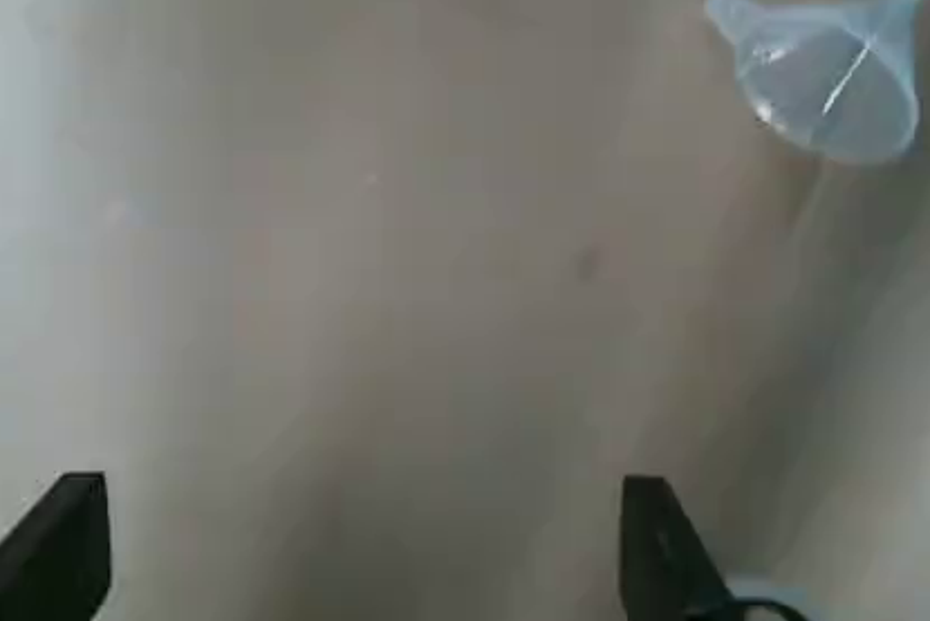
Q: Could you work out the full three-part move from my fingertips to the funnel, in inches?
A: Right: 8.3 in, up: 3.3 in and forward: 11.8 in
